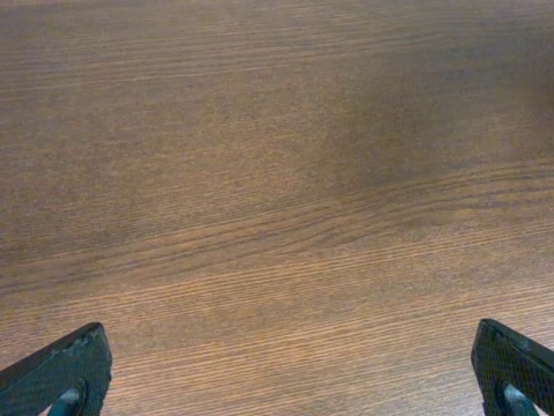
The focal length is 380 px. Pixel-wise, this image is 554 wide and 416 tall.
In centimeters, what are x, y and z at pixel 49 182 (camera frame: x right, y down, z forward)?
(-17.7, -2.0, 29.8)

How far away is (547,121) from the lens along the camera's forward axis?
12.72 inches

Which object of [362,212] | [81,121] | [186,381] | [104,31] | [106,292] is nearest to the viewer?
[186,381]

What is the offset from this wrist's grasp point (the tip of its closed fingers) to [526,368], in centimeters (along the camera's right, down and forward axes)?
(4.6, -0.2, -2.3)

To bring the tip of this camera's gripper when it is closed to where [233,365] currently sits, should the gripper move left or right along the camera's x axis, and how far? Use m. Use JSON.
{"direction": "left", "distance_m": 0.032}

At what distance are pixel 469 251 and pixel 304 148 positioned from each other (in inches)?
6.01

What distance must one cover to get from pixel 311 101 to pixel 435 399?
248 millimetres

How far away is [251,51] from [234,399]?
0.942 feet

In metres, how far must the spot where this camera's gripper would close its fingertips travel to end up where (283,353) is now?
0.171

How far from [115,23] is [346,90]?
0.225m

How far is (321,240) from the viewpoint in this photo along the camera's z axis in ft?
0.925

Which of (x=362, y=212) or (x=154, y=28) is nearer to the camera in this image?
(x=362, y=212)

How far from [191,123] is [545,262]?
0.996 feet

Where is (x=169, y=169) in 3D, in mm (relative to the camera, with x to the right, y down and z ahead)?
(-85, -31, 302)

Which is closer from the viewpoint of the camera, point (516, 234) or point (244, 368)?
point (244, 368)

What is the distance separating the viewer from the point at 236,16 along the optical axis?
14.21 inches

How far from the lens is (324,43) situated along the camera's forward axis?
1.153ft

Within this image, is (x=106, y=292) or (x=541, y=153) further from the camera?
(x=541, y=153)

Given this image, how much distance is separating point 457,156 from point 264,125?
0.165 meters

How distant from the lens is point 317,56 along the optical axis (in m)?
0.346

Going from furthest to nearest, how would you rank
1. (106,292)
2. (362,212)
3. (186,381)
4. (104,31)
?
(104,31)
(362,212)
(106,292)
(186,381)

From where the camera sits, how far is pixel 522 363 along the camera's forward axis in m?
0.073

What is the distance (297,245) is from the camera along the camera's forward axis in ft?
0.920

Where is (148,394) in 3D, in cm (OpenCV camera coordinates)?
(-8.3, 12.0, 24.4)

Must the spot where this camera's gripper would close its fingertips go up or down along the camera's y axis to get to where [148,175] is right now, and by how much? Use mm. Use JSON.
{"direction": "up", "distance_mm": 60}

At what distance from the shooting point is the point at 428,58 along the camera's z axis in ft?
1.140

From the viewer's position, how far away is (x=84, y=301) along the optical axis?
265mm
